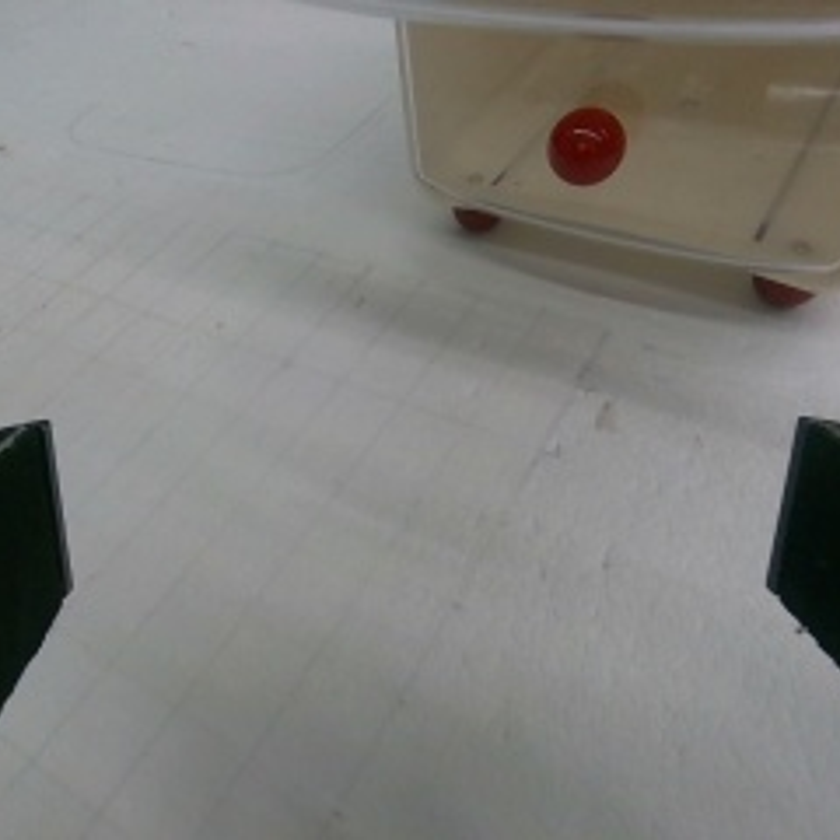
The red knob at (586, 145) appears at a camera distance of 169 millimetres.
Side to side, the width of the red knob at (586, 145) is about 16 millimetres.
